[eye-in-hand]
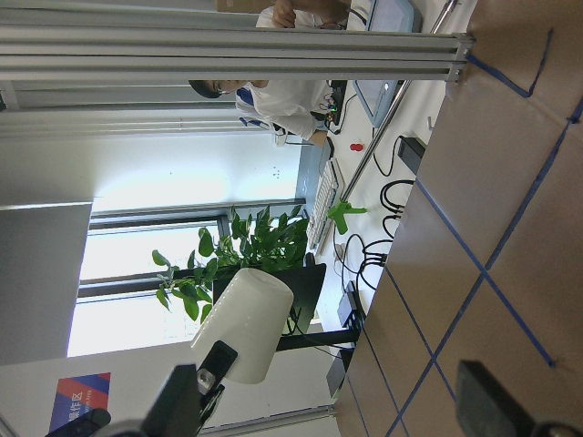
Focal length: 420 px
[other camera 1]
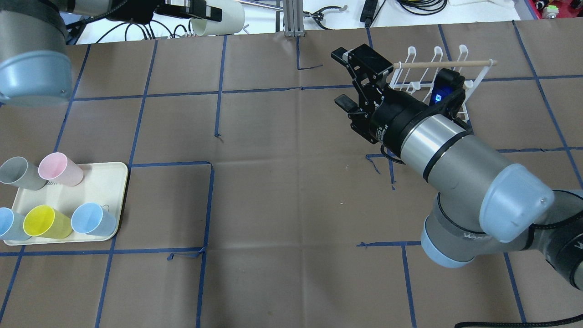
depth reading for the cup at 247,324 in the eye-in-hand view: 14.0 inches
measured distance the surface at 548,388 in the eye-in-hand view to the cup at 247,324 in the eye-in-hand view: 16.5 inches
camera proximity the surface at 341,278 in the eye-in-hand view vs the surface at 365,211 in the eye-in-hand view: The surface at 365,211 in the eye-in-hand view
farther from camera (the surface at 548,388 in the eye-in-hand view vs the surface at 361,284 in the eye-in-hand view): The surface at 361,284 in the eye-in-hand view
